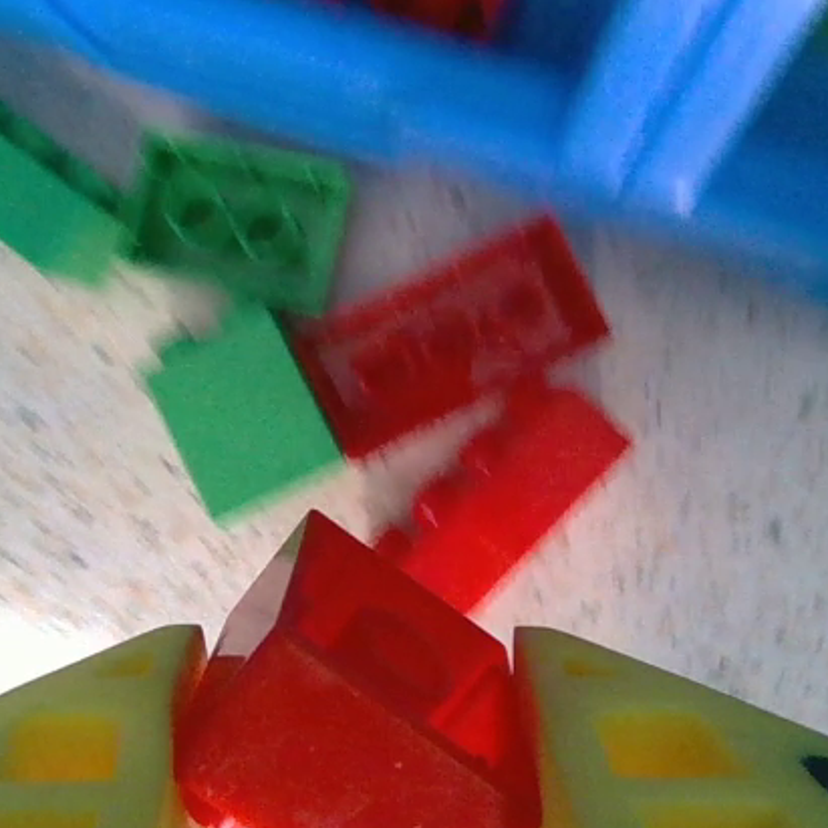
- Splitting the image down the middle and listing items per half, on which half's list, right or left, does the green brick at (232, 395) not appear?
A. left
B. right
- B
- Is pulling the red lego at (393, 363) to the right in the photo a way to move it away from the green brick at (232, 395)?
A. no
B. yes
- B
